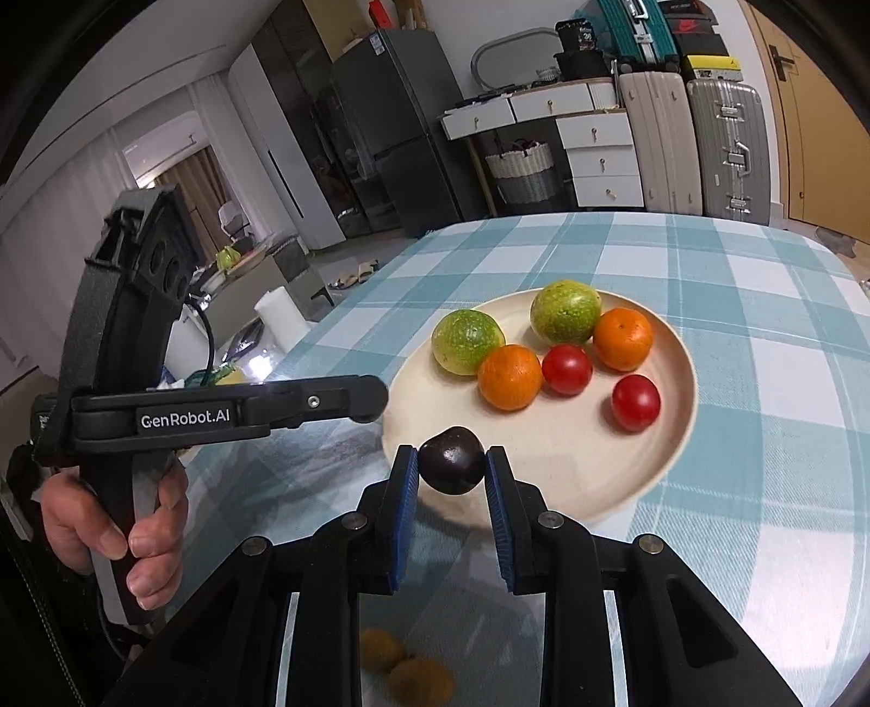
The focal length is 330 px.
### Of the two sideways gaps around the paper towel roll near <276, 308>, is the gap to the left border the larger one? Answer in JSON.
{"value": "no"}

### Should the operator aim the camera further left or right to push the paper towel roll out of the frame sooner? Answer in JSON.
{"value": "right"}

### Would the paper towel roll need a longer hook than the orange near <509, 374> to pull it in to the camera? Answer in JSON.
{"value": "yes"}

### If someone wrongly assumed the orange near <509, 374> and the paper towel roll were equally far from the camera, would they overestimate or underestimate how big the orange near <509, 374> is compared with the paper towel roll? Answer in JSON.
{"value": "overestimate"}

